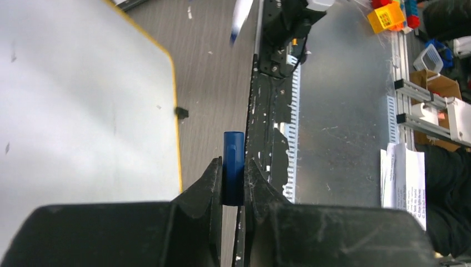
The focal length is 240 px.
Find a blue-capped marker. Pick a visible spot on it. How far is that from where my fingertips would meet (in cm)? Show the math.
Where the fingertips would meet: pixel (231, 163), depth: about 14.9 cm
Blue-capped marker: pixel (233, 156), depth: about 12.5 cm
Ahead = object depth - fingertip depth = 12.5 - 14.9 = -2.4 cm
Right of the fingertips: about 0.1 cm
Down from the fingertips: about -0.7 cm
Distance = sqrt(ahead^2 + right^2 + down^2) = sqrt((-2.4)^2 + 0.1^2 + (-0.7)^2) = 2.5 cm
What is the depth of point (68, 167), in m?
0.190
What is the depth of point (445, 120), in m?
0.839
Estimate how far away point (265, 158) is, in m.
0.498
